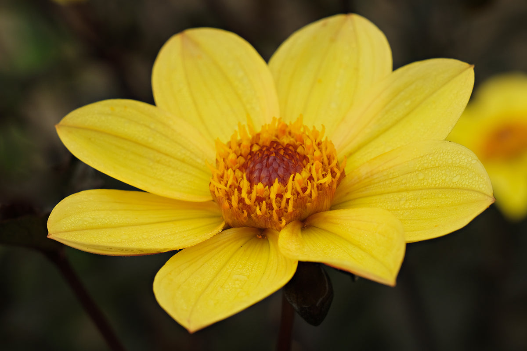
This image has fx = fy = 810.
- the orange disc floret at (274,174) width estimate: 1.0 inches
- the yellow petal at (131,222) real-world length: 1.3 inches
